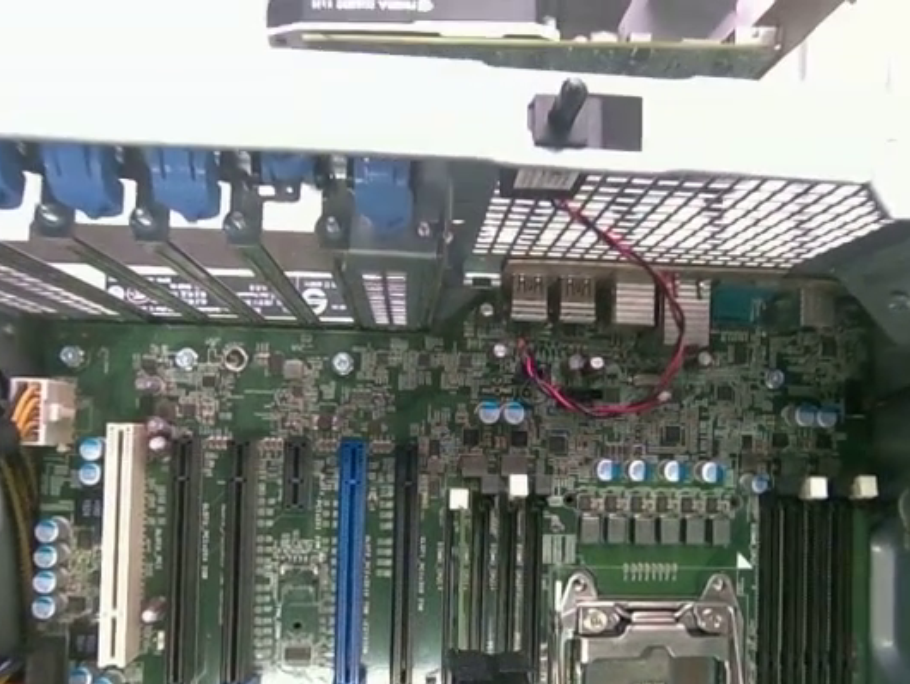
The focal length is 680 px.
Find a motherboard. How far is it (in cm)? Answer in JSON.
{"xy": [292, 514], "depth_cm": 25.7}
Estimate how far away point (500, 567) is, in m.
0.261
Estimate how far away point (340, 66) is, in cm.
11.0
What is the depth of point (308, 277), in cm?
18.4
